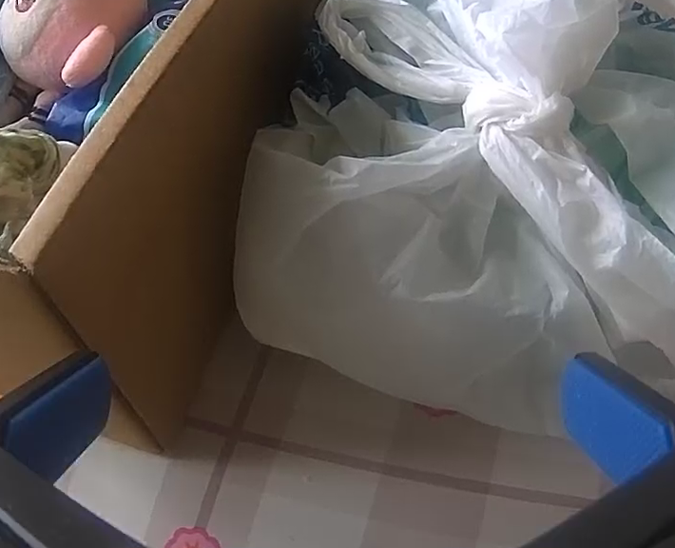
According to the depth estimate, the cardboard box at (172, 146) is 20.9 cm from the camera.
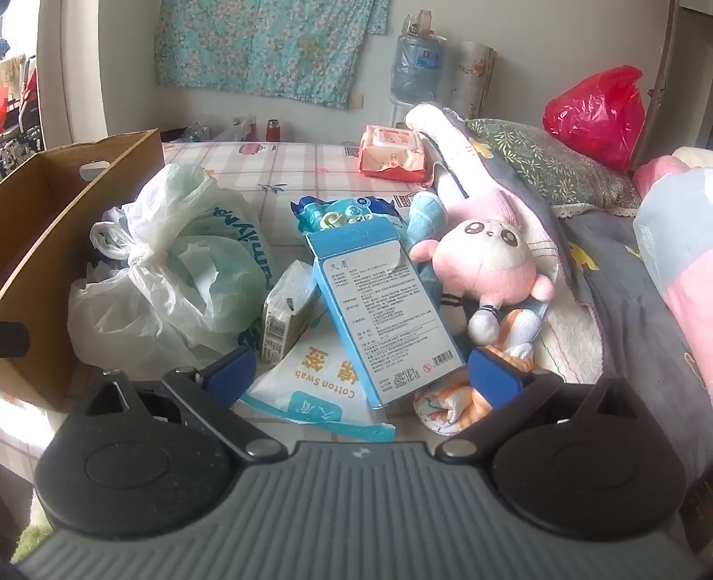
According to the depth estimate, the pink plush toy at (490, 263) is 26.7 cm from the camera.
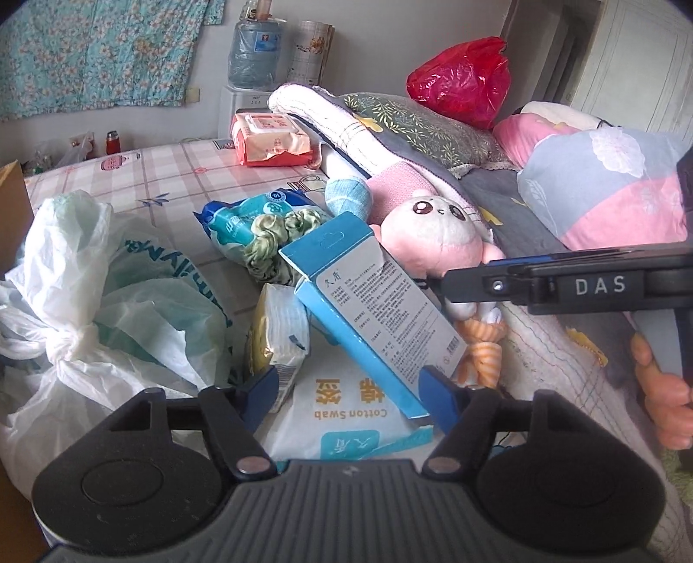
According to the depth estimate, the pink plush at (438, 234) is 26.5 cm from the camera.
